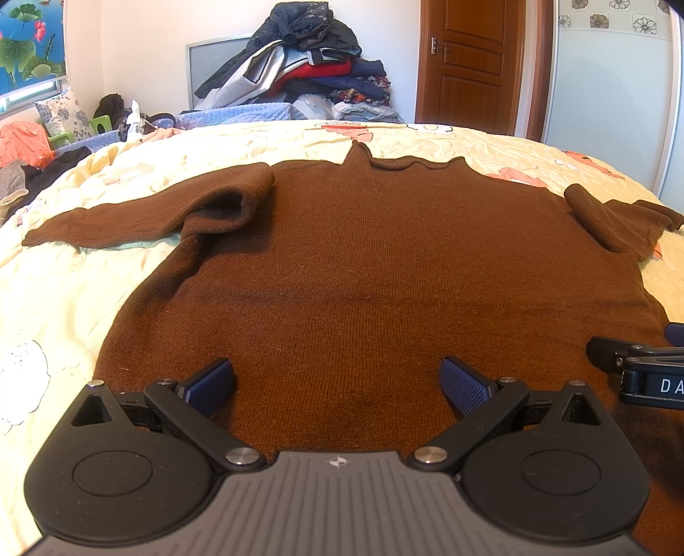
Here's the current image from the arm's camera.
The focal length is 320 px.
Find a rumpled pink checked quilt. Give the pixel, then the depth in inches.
no rumpled pink checked quilt in this image
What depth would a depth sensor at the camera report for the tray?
no tray in this image
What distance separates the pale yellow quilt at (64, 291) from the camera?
about 7.3 inches
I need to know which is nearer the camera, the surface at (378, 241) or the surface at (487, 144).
the surface at (378, 241)
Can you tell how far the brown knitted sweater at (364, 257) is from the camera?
about 8.4 inches
